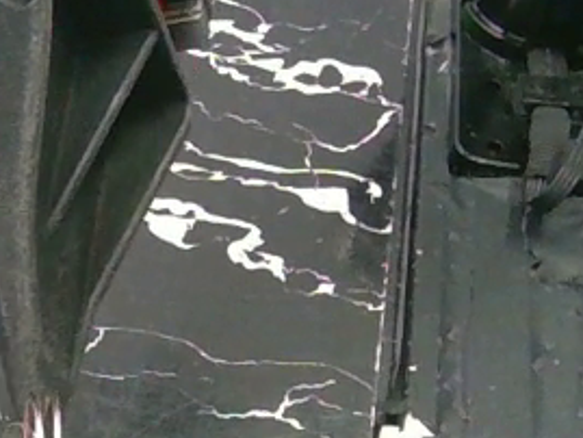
Q1. Is the point at (248, 293) or the point at (11, 178) the nearer one?
A1. The point at (11, 178).

Q2. Nearer to camera: the point at (139, 436), or the point at (191, 280)?
A2. The point at (139, 436).

Q3. Give the depth of the point at (538, 410) relative to the camera.
A3. Roughly 32.1 cm.

Q4. How distant is the point at (139, 436) from the point at (280, 298)?
A4. Roughly 7.6 cm.

Q5. Does the point at (575, 146) lie beyond 70 cm of the camera? (yes/no)
A5. No.

Q6. Find the distance between the point at (280, 298) and the camera.
A6. Roughly 33.3 cm.

